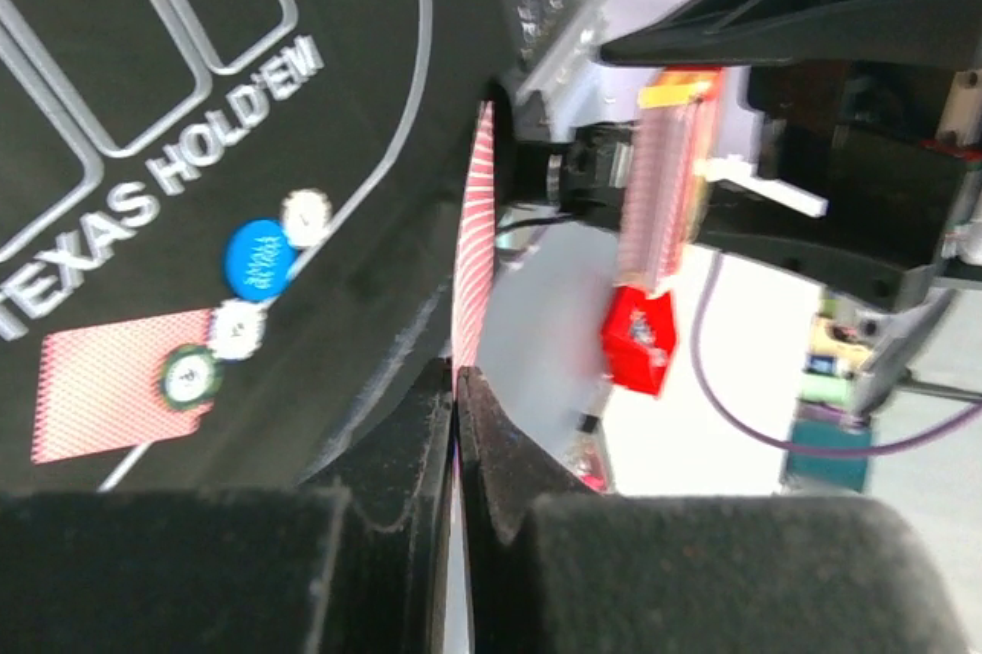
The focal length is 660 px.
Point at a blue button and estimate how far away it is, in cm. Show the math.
Location: (261, 255)
Endpoints: (259, 220), (259, 301)
Apparent size = 301 - 220 = 81 px
True size ≈ 5.0 cm
Depth = focal length × true size / apparent size = 660 × 5.0 / 81 = 40.7 cm
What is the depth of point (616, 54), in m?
0.244
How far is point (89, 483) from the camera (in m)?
0.336
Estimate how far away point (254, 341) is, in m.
0.416
